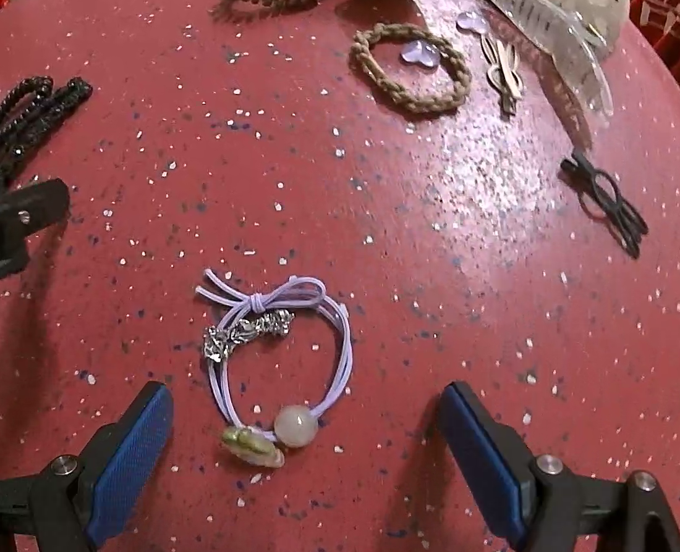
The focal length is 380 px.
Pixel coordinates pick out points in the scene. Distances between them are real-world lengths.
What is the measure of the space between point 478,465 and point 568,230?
0.103 metres

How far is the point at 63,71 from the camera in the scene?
0.167 meters

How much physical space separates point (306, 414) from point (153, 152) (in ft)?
0.414

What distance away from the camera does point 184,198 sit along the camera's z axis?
14.0 cm

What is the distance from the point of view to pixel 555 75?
0.524ft

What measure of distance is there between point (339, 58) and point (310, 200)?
0.078m

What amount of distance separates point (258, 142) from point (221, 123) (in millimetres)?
21

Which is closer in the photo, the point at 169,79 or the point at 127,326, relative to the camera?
the point at 127,326

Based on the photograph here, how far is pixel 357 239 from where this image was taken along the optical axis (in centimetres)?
13.5

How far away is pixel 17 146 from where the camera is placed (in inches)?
5.67

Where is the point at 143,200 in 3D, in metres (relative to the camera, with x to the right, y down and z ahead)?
(-0.081, -0.032, 0.140)

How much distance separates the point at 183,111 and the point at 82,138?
59 mm

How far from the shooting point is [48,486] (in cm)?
5.4

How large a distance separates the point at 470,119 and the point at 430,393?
0.114m

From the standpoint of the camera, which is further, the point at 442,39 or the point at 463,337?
the point at 442,39

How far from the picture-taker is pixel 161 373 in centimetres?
12.3

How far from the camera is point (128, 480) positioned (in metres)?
0.073

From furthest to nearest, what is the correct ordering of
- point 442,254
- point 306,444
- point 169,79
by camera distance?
point 169,79 > point 442,254 > point 306,444

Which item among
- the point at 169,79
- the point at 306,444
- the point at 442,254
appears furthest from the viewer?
the point at 169,79

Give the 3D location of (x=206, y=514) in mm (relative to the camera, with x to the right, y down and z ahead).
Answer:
(-46, 85, 110)

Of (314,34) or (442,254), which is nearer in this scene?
(442,254)

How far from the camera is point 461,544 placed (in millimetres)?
107

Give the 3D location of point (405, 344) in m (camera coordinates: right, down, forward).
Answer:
(0.022, 0.023, 0.126)
